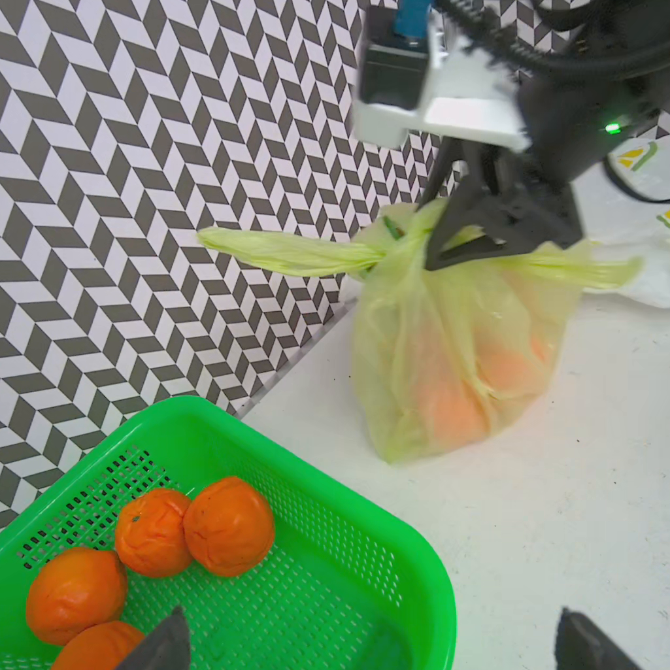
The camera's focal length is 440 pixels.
Which one is closer to the fingertips here, the green basket at (427, 581) or the translucent yellow-green bag at (446, 336)? Answer in a sentence.
=> Comparing the green basket at (427, 581) with the translucent yellow-green bag at (446, 336), the fingertips are nearer to the green basket.
